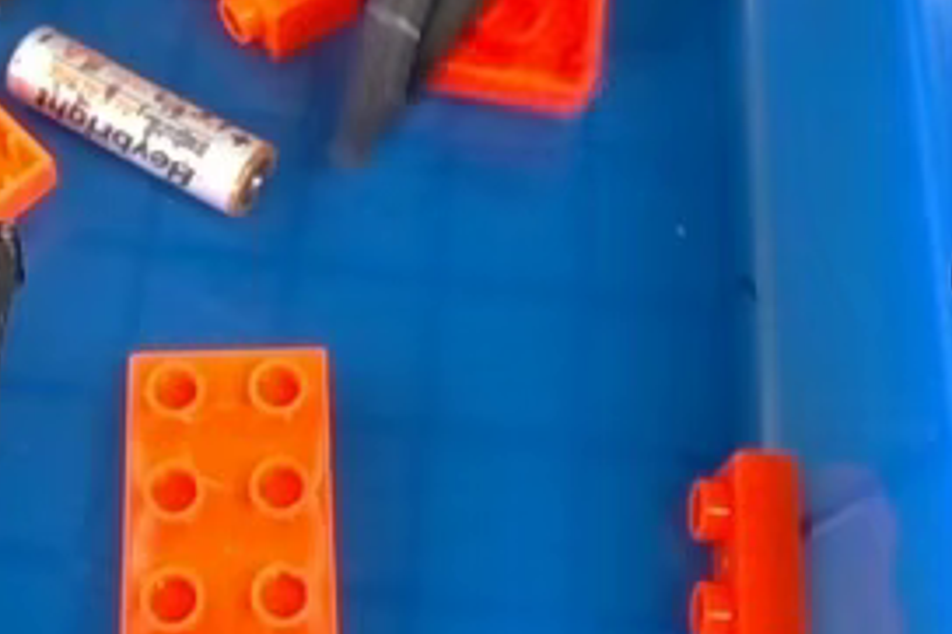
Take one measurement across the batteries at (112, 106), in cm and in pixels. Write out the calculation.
Physical size ~ 4.8 cm
Edge pixels: (12, 53), (262, 187)
Apparent size = sqrt((262 - 12)**2 + (187 - 53)**2) = 284 px
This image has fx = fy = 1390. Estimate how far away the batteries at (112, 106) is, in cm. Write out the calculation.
Distance from the camera = focal length * physical size / apparent size = 1390 * 4.8 / 284 = 23.5 cm
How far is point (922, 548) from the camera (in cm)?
15.9
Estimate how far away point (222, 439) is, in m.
0.199
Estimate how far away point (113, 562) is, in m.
0.200
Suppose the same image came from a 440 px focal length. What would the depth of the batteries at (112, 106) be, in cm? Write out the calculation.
Distance from the camera = focal length * physical size / apparent size = 440 * 4.8 / 284 = 7.4 cm
